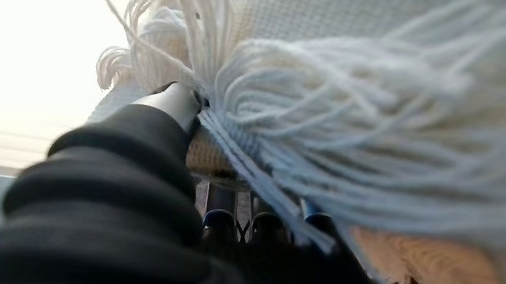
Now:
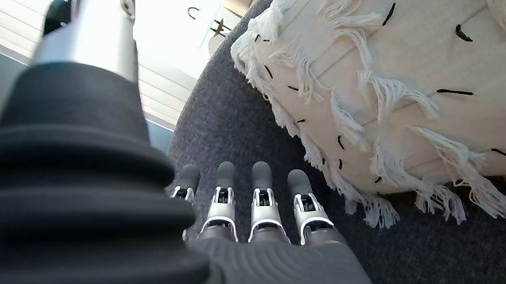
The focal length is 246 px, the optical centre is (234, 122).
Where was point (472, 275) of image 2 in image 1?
out of view
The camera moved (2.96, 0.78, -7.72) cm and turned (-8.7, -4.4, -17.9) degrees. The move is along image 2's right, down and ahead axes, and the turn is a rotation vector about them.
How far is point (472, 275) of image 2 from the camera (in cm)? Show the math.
Same point in image 1: out of view, so can't triangulate
Estimated depth ≈ 29.3 cm
